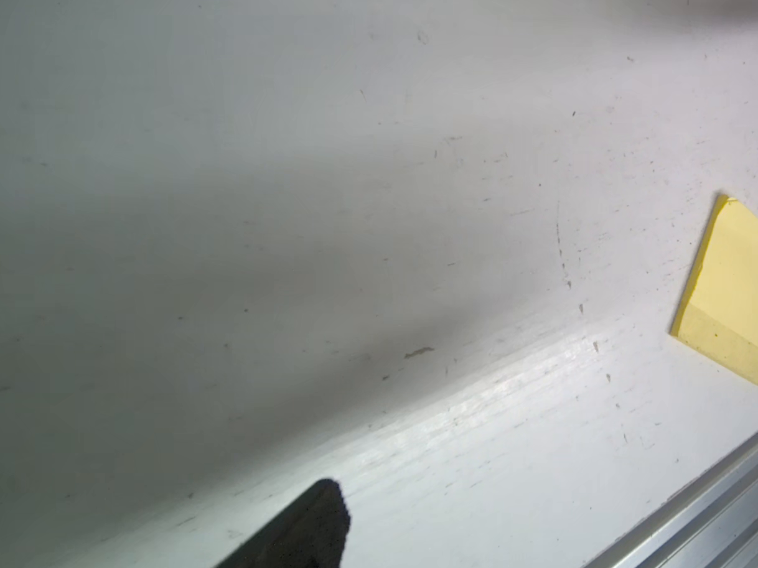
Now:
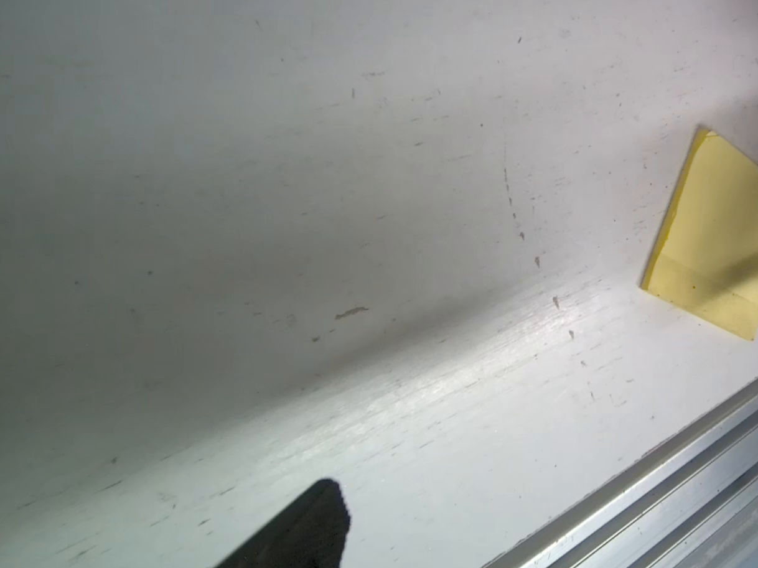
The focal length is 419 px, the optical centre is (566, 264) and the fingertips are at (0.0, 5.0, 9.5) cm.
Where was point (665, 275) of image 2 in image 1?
[692, 323]
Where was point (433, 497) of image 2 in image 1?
[479, 538]
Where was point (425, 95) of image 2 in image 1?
[495, 158]
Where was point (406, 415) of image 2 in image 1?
[459, 454]
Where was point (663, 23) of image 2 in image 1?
[689, 103]
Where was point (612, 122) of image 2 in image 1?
[647, 185]
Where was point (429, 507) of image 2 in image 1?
[475, 548]
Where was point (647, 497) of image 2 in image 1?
[672, 541]
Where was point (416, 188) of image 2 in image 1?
[482, 239]
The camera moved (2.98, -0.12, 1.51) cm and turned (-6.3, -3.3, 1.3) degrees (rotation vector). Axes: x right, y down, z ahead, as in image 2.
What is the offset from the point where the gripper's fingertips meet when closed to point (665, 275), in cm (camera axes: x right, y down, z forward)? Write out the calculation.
Same point in image 1: (692, 323)
Lens distortion: small
Corrected for the turn = (692, 323) rotated by (6.3, 3.3, -1.3) degrees = (718, 274)
Disparity in x = 718 - 665 = 53 px
Pixels from centre = 718 - 566 = 152 px
Depth = (focal length * move right - pixels from centre * move ahead) / disparity = (419 * 2.98 - 152 * 1.51) / 53 = (1248.62 - 229.52) / 53 = 1019.1 / 53 = 19.2 cm
Right of the camera = (x - centre x) * depth / focal length = (665 - 566) * 19.2 / 419 = 4.5 cm
Down from the camera = (y - centre y) * depth / focal length = (275 - 264) * 19.2 / 419 = 0.5 cm
From the fingertips = (right, down, depth) - fingertips = (4.5, 0.5, 19.2) - (0.0, 5.0, 9.5) = (4.5, -4.5, 9.7) cm
Would closing now pinch that exact spot? no
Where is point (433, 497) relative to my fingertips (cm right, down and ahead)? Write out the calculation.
Same point in image 1: (479, 538)
Lens distortion: small
Corrected for the turn = (479, 538) rotated by (6.3, 3.3, -1.3) degrees = (514, 476)
Disparity in x = 514 - 433 = 81 px
Pixels from centre = 514 - 566 = -52 px
Depth = (focal length * move right - pixels from centre * move ahead) / disparity = (419 * 2.98 - (-52) * 1.51) / 81 = (1248.62 - (-78.52)) / 81 = 1327.14 / 81 = 16.4 cm
Right of the camera ≈ -5.2 cm
Down from the camera ≈ 8.6 cm
From the fingertips = (right, down, depth) - fingertips = (-5.2, 8.6, 16.4) - (0.0, 5.0, 9.5) = (-5.2, 3.6, 6.9) cm
Would closing now pinch that exact spot? no
